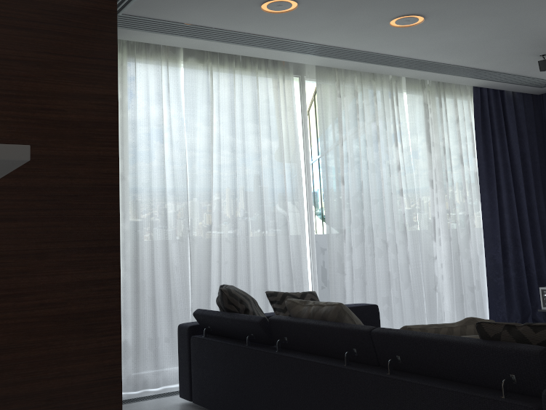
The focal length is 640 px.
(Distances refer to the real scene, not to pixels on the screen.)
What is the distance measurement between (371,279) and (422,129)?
1618 millimetres

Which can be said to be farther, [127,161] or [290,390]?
[127,161]

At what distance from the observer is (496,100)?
704cm

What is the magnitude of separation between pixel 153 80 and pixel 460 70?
9.79 feet

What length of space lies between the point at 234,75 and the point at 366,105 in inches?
57.1

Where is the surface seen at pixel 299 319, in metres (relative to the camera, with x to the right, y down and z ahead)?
(0.13, 0.57, 3.34)

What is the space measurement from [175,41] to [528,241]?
444 centimetres

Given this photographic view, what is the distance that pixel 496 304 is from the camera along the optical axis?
673cm

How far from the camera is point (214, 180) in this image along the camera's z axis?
517cm

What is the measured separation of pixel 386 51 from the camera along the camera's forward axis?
17.6 feet

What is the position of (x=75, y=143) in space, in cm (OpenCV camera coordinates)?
(-88, -27, 283)

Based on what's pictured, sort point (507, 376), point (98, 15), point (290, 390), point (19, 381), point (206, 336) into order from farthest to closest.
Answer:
point (206, 336) → point (290, 390) → point (98, 15) → point (19, 381) → point (507, 376)

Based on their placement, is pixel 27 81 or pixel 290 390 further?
pixel 290 390

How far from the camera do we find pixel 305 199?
5.73 meters

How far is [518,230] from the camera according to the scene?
6.96 metres

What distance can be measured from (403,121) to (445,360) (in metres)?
4.04

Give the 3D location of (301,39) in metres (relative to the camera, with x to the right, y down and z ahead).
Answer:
(0.22, -1.28, 4.92)

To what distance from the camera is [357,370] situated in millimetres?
2839

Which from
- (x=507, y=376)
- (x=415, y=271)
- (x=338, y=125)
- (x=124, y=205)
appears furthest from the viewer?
(x=415, y=271)

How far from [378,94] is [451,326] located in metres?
3.75

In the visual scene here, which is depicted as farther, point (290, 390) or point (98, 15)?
point (290, 390)

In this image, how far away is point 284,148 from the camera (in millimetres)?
5547

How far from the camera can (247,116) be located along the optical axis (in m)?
5.40
